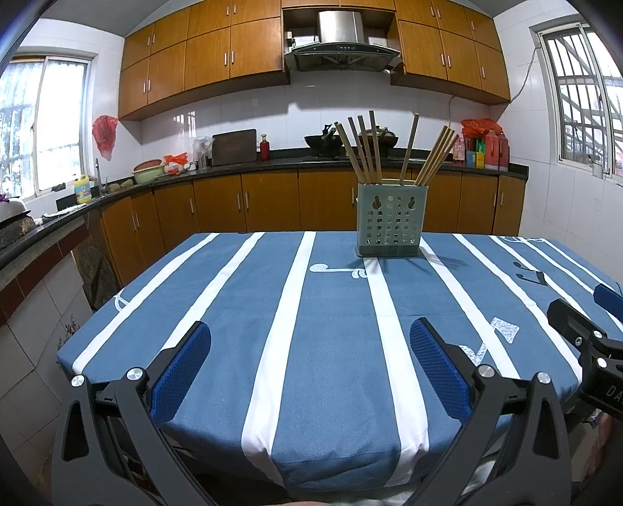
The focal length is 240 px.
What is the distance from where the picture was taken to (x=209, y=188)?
59.63 inches

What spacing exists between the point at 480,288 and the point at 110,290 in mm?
1825

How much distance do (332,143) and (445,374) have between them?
170.3 centimetres

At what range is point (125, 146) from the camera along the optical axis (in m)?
1.661

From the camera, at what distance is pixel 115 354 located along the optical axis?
0.210 m

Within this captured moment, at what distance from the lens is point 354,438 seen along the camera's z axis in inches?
5.82

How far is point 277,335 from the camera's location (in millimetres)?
270

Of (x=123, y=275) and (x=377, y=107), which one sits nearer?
(x=123, y=275)

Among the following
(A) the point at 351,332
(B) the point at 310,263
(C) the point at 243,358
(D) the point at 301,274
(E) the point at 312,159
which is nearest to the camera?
(C) the point at 243,358

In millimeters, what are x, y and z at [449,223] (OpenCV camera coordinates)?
(1032, -216, 1564)

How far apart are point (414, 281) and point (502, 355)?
194 millimetres

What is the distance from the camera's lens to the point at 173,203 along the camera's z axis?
1560 mm

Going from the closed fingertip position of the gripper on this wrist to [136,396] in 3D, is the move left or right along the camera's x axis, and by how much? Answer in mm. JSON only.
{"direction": "left", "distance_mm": 54}

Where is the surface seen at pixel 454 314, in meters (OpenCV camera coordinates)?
(0.197, 0.084, 0.280)

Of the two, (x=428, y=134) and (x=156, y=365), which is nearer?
(x=156, y=365)

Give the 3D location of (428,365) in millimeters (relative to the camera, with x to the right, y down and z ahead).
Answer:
(51, 49, 87)

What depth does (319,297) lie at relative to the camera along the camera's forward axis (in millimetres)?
341

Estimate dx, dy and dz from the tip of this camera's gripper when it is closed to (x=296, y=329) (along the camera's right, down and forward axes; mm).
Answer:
(-17, 57, 149)

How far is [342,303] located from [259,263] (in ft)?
0.641

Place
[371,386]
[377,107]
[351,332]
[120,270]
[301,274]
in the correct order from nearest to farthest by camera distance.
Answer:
[371,386] < [351,332] < [301,274] < [120,270] < [377,107]

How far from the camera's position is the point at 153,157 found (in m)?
1.943

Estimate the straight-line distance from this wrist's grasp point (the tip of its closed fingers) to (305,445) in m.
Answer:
0.118

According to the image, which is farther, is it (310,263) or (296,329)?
(310,263)

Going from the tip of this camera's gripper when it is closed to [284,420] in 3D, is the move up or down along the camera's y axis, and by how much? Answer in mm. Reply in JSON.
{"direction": "down", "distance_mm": 107}

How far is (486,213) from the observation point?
1501 millimetres

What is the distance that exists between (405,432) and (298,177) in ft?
4.875

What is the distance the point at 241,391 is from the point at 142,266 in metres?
1.683
